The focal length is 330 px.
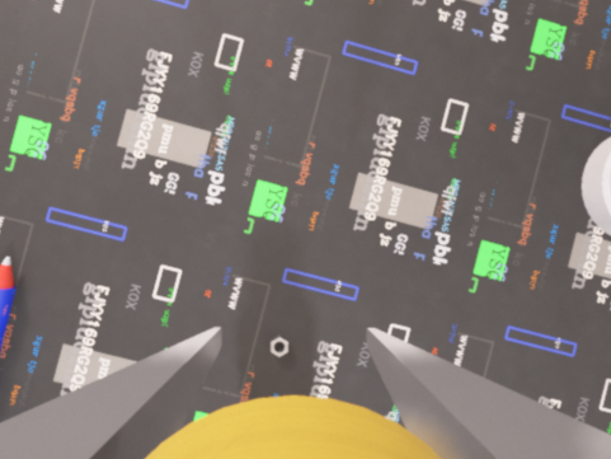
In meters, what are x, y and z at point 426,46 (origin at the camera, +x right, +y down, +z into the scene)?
(0.096, -0.145, 0.260)

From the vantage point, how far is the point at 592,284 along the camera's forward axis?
26.8cm

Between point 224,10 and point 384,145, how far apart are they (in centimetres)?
16.2

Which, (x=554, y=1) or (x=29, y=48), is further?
(x=554, y=1)

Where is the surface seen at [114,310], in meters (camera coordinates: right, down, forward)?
(-0.145, 0.062, 0.245)

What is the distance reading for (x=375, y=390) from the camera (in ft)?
0.84

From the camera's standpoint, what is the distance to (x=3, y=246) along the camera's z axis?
240 mm

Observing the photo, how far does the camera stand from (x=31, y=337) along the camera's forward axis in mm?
241

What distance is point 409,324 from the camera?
0.26 metres

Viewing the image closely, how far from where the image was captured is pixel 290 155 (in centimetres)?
25.3

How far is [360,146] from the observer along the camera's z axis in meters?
0.26

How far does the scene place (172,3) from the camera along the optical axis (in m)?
0.25

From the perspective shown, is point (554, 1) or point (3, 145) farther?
point (554, 1)

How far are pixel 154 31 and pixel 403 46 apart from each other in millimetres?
193

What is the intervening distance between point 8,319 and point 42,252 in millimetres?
56

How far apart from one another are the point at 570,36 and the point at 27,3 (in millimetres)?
425

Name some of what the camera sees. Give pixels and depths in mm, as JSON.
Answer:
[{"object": "nut", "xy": [280, 351], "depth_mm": 248}]
